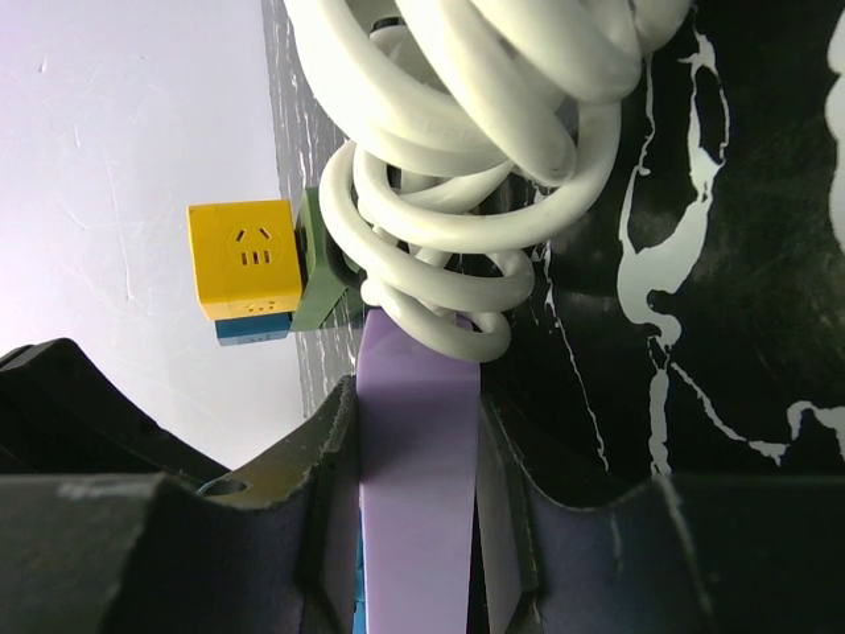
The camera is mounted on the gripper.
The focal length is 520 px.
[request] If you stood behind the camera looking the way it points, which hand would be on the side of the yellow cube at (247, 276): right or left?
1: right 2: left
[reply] 2
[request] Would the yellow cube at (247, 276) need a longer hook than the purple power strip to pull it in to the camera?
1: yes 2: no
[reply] 1
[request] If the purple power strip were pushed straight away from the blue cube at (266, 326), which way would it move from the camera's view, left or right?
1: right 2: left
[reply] 1
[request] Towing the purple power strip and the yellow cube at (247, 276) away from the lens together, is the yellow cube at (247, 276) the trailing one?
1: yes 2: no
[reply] 2
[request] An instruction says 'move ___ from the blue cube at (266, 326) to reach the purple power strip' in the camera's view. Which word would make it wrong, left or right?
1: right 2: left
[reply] 2
